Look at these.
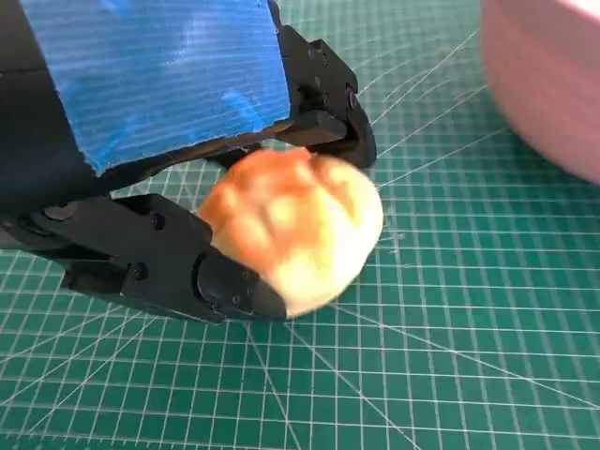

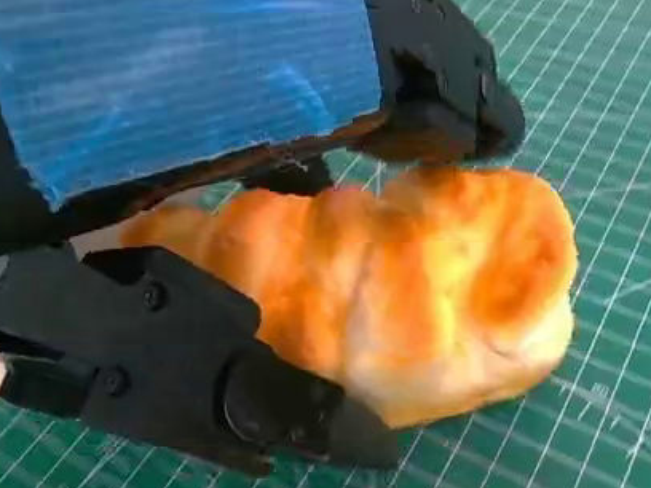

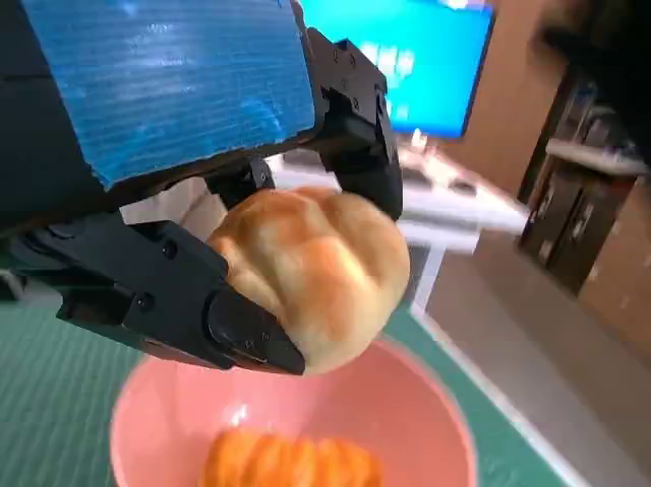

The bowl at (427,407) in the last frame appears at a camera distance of 24 cm.
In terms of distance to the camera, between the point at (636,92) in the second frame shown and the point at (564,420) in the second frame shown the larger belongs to the point at (636,92) in the second frame shown.
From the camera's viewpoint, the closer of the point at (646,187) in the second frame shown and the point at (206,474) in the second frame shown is the point at (206,474) in the second frame shown.
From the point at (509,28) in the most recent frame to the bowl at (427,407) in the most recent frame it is 285 cm.
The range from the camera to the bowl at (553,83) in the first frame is 14 cm.
